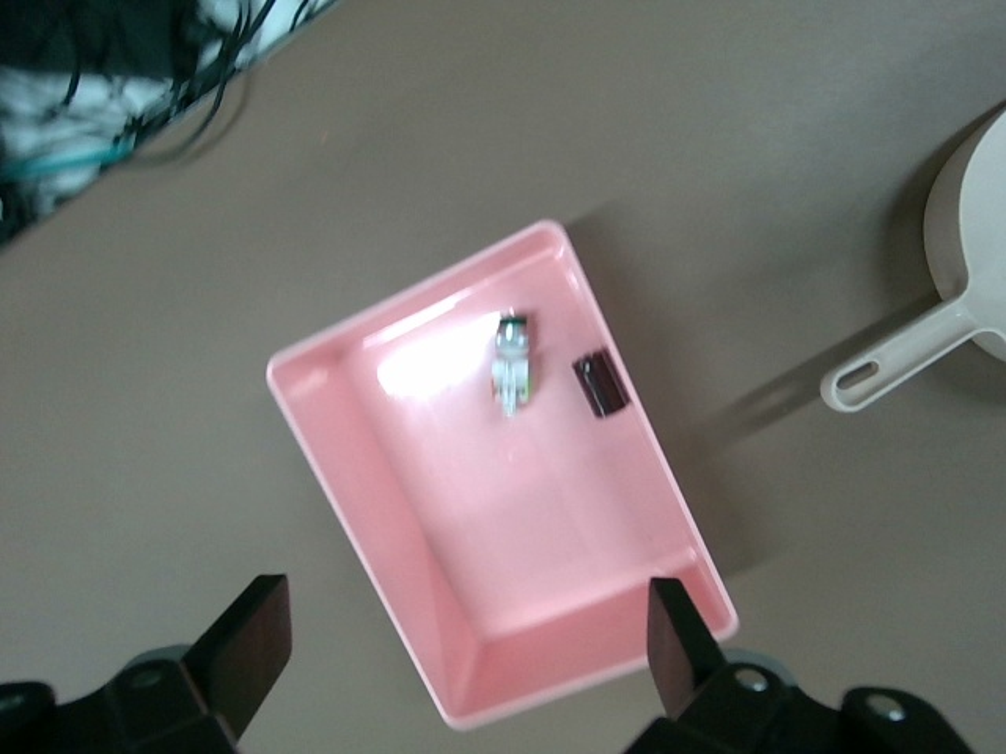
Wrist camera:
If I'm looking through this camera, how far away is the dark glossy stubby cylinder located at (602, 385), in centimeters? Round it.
~50 cm
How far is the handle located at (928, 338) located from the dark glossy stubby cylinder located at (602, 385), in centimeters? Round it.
~23 cm
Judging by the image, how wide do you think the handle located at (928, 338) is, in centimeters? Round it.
~3 cm
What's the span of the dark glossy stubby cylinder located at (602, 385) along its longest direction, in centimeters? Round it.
~5 cm
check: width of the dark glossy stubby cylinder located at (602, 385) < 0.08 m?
Yes
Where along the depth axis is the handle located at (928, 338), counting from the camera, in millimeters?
~421 mm
